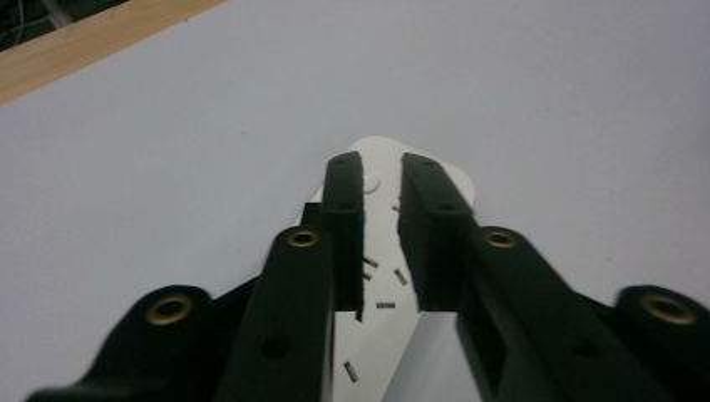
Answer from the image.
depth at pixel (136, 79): 10.3 in
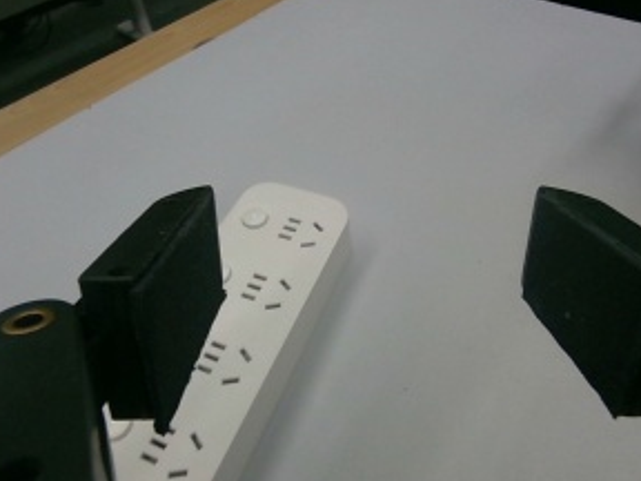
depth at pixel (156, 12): 78.3 in
